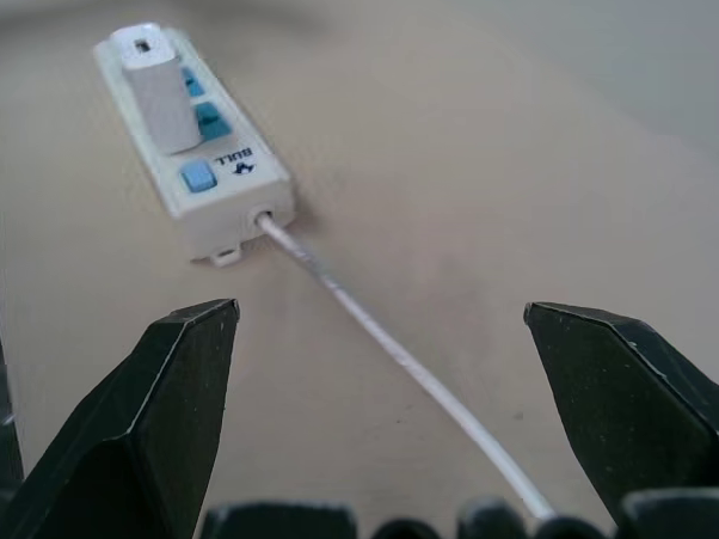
**Can you tell how far pixel <473, 286> is from the camera?
A: 9.3 in
B: 19.2 in**
A: 9.3 in

**Could you figure out which of pixel <97, 409> and pixel <483, 434> is farther away?
A: pixel <97, 409>
B: pixel <483, 434>**
B: pixel <483, 434>

**Which of these two is further from the camera: pixel <406, 250>, pixel <461, 442>?
A: pixel <406, 250>
B: pixel <461, 442>**
A: pixel <406, 250>

**Find the depth of pixel <557, 322>.
A: 3.7 in
B: 12.3 in
C: 6.7 in**
A: 3.7 in

**If you stretched a string from pixel <473, 286> straight to pixel <97, 409>, how long would it be?
A: 7.8 in
B: 14.0 in
C: 4.3 in
D: 25.2 in**
A: 7.8 in

